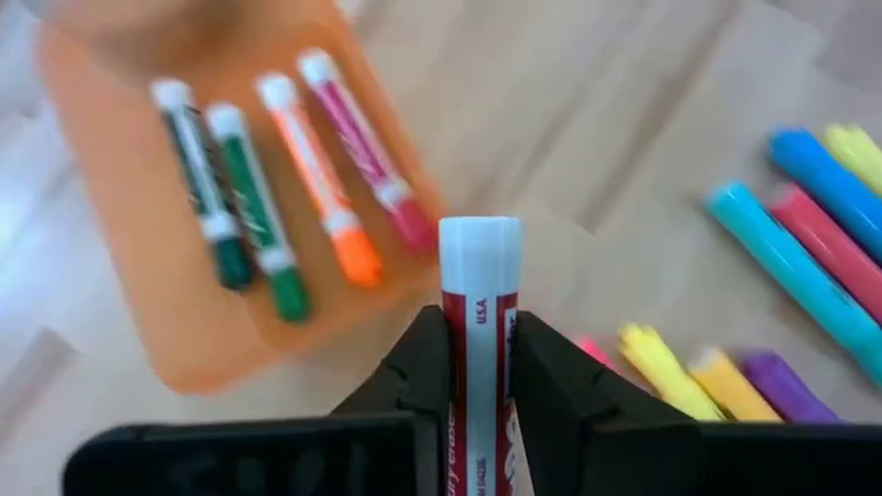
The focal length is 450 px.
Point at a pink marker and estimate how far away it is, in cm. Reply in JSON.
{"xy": [320, 73], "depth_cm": 23.2}
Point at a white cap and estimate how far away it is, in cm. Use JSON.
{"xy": [478, 240], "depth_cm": 9.5}
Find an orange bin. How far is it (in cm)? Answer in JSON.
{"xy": [215, 335], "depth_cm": 23.7}
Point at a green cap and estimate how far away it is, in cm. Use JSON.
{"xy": [285, 281], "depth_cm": 22.1}
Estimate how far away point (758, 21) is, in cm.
23.5
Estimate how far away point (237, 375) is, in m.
0.23
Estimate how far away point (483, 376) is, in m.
0.09
